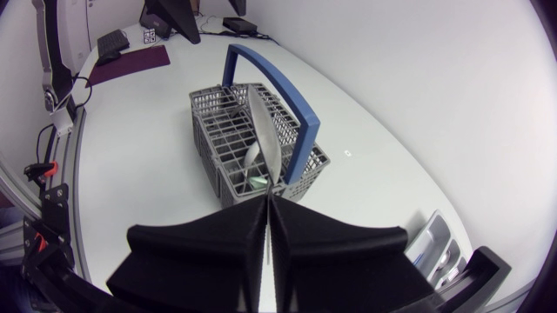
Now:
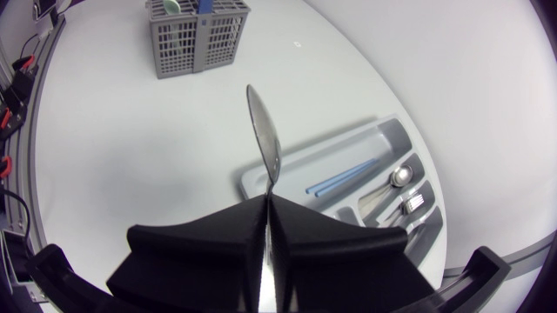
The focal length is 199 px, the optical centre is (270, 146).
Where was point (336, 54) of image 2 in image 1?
[380, 152]
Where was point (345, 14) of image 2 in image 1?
[378, 98]
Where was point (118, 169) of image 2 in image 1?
out of view
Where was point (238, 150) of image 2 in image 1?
hidden
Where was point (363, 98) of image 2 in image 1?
[408, 197]
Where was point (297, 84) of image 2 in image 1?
[359, 207]
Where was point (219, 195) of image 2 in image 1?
out of view
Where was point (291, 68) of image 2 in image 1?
[351, 188]
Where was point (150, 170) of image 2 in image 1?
out of view
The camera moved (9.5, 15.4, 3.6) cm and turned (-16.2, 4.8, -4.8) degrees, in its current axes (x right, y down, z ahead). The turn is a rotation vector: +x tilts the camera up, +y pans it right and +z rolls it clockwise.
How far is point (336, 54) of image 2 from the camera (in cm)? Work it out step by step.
In image 1: (380, 152)
Lens distortion: too large to triangulate
Depth ~ 49.3 cm
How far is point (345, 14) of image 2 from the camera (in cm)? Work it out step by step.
In image 1: (378, 98)
Lens distortion: too large to triangulate
Depth ~ 55.0 cm
